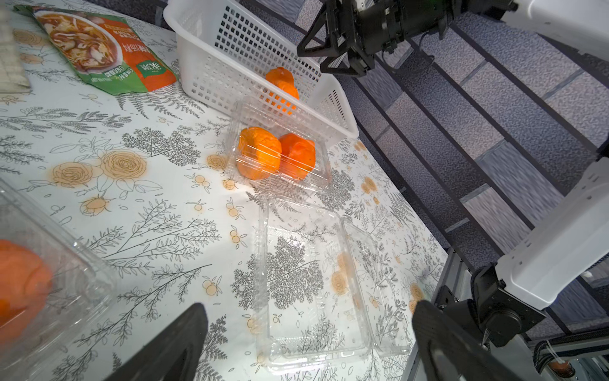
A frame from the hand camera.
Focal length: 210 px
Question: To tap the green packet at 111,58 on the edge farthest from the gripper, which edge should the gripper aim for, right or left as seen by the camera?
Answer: left

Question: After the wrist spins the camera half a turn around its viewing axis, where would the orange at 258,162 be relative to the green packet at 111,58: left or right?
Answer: left

